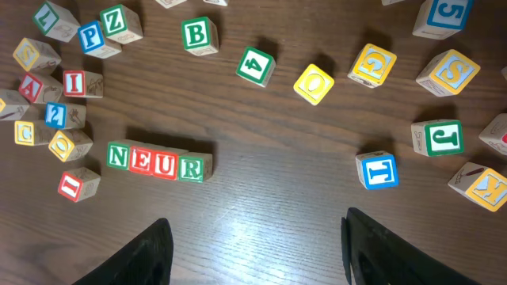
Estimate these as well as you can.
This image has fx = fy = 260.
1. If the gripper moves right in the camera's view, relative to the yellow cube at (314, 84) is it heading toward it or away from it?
Toward it.
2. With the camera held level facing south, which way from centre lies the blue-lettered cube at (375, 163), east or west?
West.
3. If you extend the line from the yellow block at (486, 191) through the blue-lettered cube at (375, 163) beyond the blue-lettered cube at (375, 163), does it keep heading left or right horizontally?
Left.
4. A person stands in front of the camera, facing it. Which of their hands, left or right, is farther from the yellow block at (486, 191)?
Right.
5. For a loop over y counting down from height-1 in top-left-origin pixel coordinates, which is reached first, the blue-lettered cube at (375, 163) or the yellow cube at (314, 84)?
The blue-lettered cube.
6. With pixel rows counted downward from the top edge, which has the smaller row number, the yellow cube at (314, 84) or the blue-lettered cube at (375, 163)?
The yellow cube.
